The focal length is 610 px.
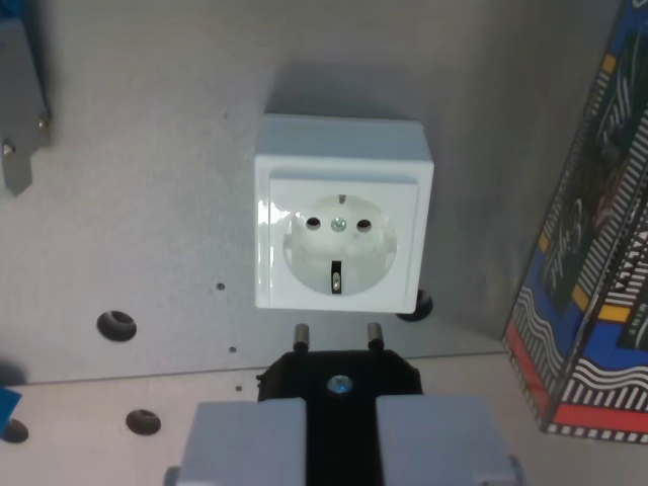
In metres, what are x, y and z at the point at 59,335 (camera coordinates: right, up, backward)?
(-0.128, -0.040, -0.292)

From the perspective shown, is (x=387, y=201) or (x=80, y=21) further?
(x=80, y=21)

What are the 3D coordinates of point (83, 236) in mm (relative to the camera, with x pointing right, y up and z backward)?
(-107, 6, -268)

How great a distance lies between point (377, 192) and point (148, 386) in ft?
0.557

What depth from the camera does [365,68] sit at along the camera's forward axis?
9.26 inches

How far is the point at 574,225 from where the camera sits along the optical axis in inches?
9.26

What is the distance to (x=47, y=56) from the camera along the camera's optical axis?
232mm

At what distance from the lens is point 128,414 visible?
314mm

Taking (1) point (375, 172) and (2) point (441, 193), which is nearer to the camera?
(1) point (375, 172)

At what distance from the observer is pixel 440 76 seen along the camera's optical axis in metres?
0.237

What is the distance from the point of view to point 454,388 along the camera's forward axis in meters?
0.307

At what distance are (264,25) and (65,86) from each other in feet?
0.265

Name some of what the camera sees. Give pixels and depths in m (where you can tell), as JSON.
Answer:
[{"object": "grey bracket", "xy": [22, 110], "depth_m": 0.220}, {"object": "black plug", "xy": [340, 378]}, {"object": "white socket", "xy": [343, 214], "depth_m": 0.226}, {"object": "tall patterned box", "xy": [597, 284], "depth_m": 0.213}]

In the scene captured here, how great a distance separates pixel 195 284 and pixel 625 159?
180 millimetres

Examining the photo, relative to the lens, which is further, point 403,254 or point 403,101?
point 403,101

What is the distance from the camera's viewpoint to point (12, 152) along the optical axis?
0.705 ft

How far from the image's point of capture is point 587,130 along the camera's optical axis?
237 millimetres

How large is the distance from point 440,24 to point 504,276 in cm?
11.4
